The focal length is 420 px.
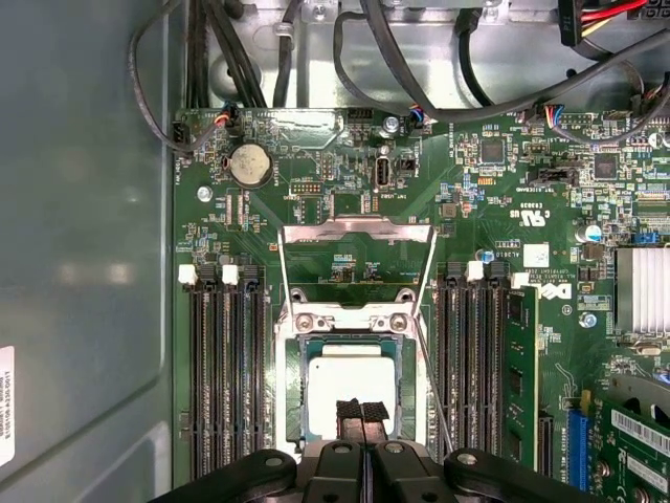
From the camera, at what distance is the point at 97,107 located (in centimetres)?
14.8

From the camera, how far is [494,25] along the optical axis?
22.5 centimetres

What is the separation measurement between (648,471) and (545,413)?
0.158ft

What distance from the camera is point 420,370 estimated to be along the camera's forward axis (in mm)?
208

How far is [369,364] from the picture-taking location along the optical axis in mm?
201

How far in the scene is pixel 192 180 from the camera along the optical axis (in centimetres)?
21.1

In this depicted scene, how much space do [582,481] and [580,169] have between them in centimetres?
15.6

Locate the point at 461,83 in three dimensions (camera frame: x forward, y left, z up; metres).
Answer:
(0.223, -0.068, 0.094)

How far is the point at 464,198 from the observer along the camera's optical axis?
0.211 m

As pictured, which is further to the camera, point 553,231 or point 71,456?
point 553,231

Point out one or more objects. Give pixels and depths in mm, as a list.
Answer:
- green board (492, 210): 210 mm
- cpu cover (356, 226): 209 mm
- thin locking lever (434, 393): 207 mm
- round coin battery (249, 163): 205 mm

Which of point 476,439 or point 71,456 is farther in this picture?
point 476,439

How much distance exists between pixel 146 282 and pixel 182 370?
0.051 meters

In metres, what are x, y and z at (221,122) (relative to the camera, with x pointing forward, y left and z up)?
(0.191, 0.053, 0.062)

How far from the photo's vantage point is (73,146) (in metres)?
0.134

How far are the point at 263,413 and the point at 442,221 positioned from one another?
0.133m

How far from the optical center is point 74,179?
135 mm
